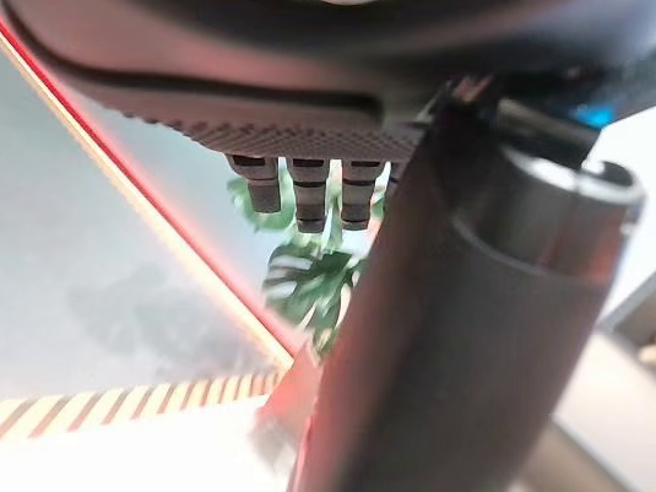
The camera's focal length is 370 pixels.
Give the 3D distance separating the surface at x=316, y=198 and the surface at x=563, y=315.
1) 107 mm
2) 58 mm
1)

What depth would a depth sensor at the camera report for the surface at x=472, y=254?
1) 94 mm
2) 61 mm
2)

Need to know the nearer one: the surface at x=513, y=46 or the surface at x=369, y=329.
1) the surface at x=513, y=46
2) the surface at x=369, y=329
1)

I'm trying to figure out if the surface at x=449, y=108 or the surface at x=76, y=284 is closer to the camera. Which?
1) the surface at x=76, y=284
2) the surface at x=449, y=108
2)

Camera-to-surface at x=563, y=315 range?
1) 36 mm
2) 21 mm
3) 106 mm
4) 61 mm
4)

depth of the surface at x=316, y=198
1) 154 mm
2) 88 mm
1)

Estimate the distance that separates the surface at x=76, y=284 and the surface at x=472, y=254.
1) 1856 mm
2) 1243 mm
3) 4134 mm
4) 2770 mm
2)

